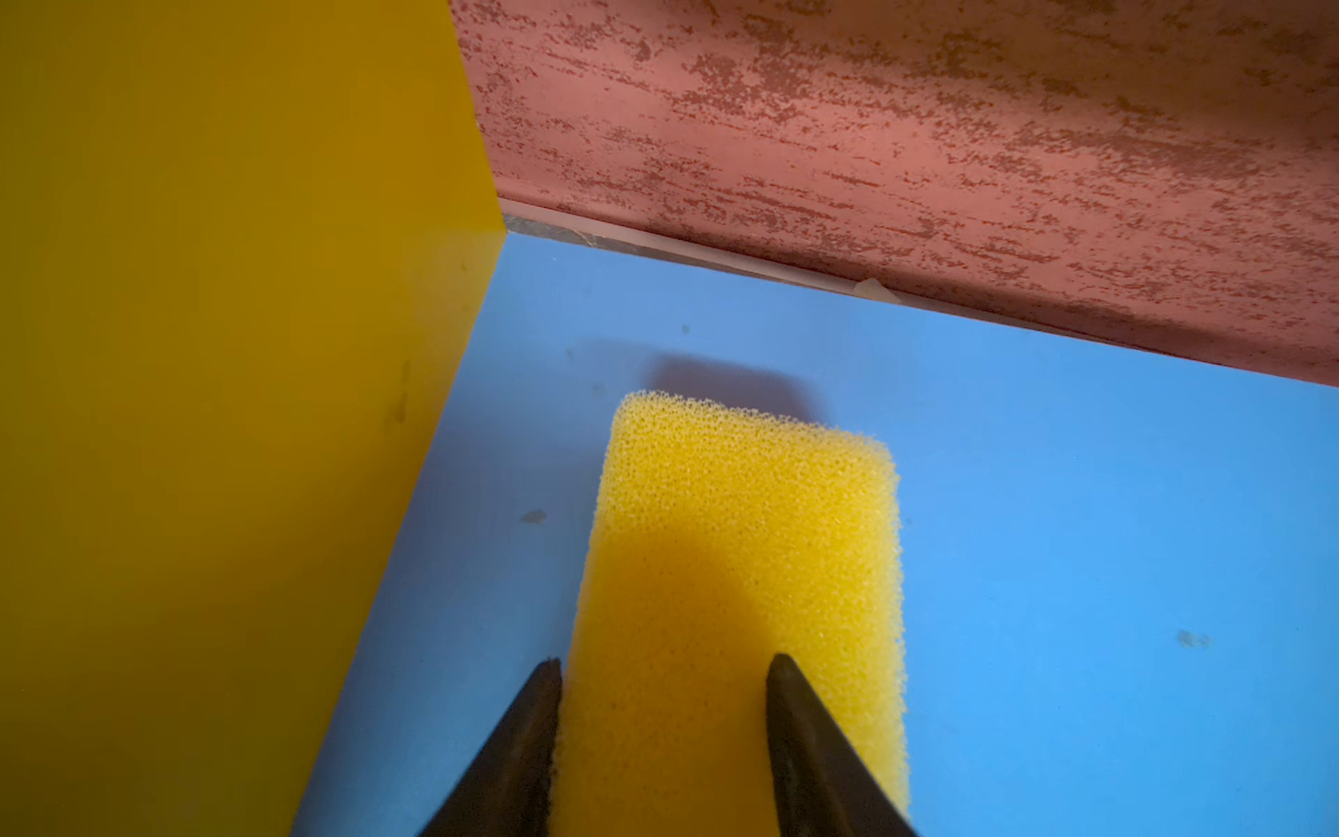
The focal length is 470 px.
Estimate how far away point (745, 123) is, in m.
0.295
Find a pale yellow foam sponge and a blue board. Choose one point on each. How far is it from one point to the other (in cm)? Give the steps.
Pale yellow foam sponge: pixel (741, 562), depth ≈ 10.2 cm
Blue board: pixel (1118, 495), depth ≈ 14.6 cm
Difference in the image plane ≈ 12.4 cm
Depth difference = 14.6 - 10.2 = 4.4 cm
Total distance = √(difference in the image plane² + depth difference²) = √(12.4² + 4.4²) = 13.2 cm
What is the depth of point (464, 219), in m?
0.133
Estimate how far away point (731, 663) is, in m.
0.092
